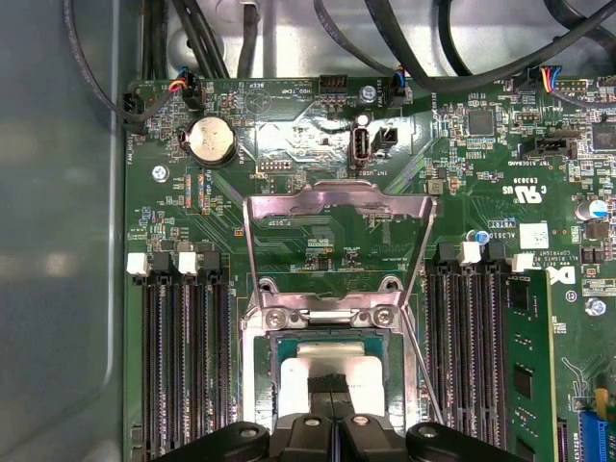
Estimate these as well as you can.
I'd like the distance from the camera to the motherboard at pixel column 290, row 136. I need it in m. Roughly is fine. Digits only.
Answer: 0.17
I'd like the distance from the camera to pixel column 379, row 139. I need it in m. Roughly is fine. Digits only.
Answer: 0.17
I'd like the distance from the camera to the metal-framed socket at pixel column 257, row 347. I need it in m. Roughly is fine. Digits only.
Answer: 0.17
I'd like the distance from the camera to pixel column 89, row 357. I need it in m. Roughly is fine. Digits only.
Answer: 0.14
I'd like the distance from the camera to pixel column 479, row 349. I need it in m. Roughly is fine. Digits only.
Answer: 0.16
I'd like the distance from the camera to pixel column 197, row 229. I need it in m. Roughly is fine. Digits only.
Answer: 0.17
